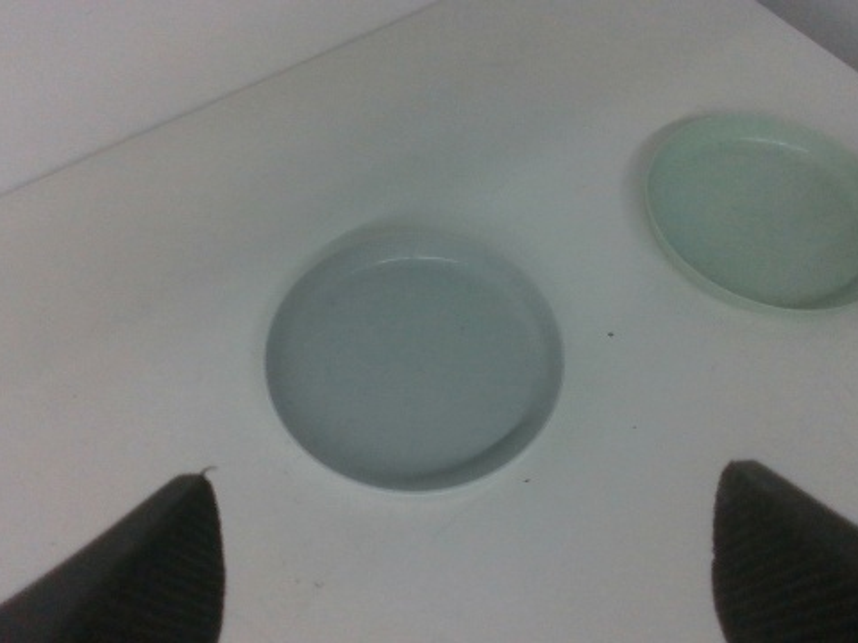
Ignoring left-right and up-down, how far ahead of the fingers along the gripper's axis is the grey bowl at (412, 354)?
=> 15.0 inches.
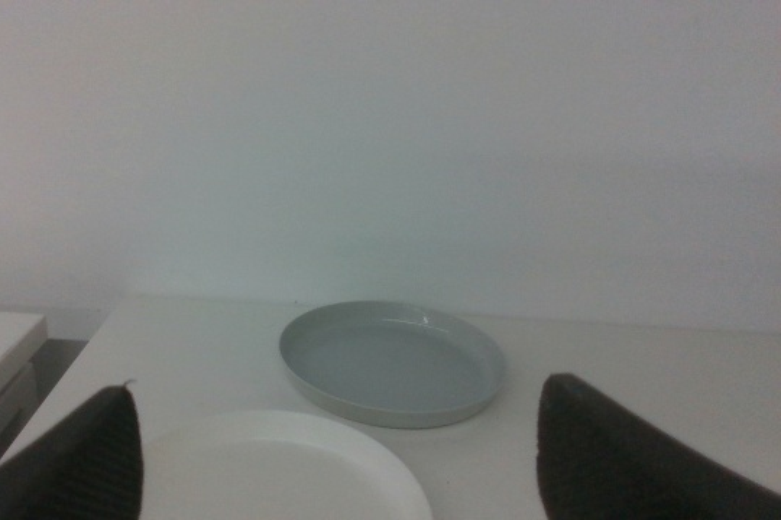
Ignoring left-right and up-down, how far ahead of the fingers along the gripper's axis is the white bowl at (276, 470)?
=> 9.3 inches.
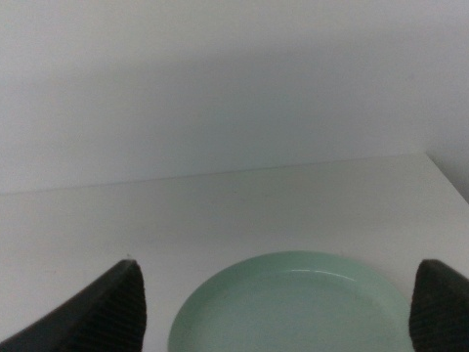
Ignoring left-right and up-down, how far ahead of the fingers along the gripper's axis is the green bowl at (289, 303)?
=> 8.6 inches.
